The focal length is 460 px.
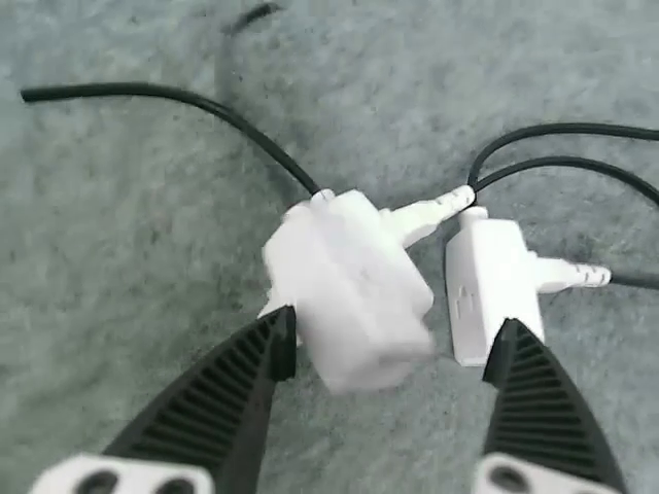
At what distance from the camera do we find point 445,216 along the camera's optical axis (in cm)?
16.6

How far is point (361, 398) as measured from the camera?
0.168 m

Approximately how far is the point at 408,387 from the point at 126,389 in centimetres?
9.8

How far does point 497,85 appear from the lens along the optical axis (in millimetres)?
218

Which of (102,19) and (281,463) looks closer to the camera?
(281,463)

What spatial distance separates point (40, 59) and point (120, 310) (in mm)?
112

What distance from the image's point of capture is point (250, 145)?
0.192 m

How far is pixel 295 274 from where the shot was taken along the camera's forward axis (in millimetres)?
144

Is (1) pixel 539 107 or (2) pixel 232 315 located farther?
(1) pixel 539 107

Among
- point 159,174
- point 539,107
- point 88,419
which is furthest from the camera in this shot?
point 539,107

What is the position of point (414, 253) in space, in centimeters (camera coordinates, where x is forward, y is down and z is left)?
(18.6, 0.2, -3.0)

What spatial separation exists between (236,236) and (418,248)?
72 millimetres

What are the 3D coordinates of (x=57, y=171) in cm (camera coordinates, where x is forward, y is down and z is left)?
(17.7, -2.9, 10.7)

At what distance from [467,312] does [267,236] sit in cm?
8.0

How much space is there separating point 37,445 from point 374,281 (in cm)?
12.1

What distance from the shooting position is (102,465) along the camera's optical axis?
72mm

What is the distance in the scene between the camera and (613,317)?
0.188 m

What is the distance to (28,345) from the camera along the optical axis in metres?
0.158

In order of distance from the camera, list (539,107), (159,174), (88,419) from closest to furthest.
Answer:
(88,419) → (159,174) → (539,107)

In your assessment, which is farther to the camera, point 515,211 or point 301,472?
point 515,211

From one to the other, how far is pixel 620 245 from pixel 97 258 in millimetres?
210

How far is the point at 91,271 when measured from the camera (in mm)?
168

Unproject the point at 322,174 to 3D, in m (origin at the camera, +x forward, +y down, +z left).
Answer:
(0.192, -0.030, 0.007)
